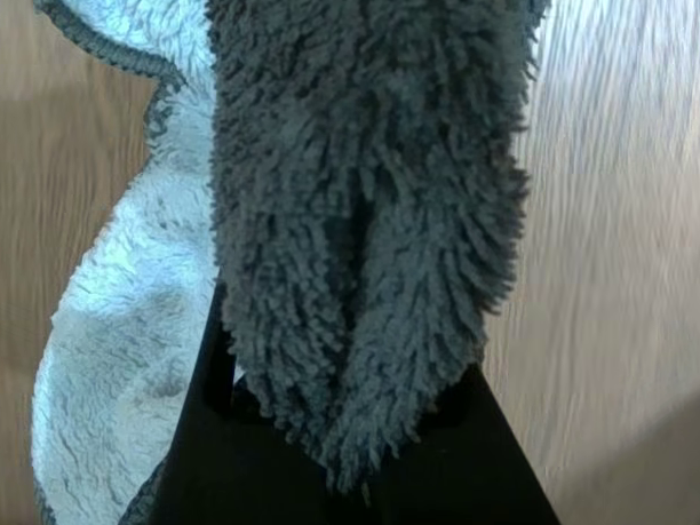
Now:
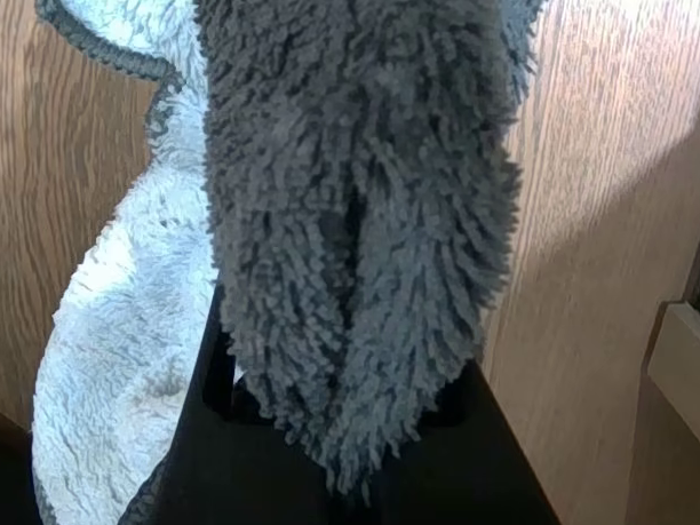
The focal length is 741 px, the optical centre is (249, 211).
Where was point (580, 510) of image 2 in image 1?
out of view
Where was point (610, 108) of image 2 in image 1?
[645, 348]
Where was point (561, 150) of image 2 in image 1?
[597, 384]
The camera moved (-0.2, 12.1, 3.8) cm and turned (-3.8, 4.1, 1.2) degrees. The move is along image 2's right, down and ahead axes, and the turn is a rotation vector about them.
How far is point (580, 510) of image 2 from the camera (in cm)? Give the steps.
In image 1: out of view, so can't triangulate
Depth: about 61.5 cm
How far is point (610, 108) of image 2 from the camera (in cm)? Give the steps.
In image 1: (645, 348)
Lens distortion: too large to triangulate
Depth: about 47.1 cm
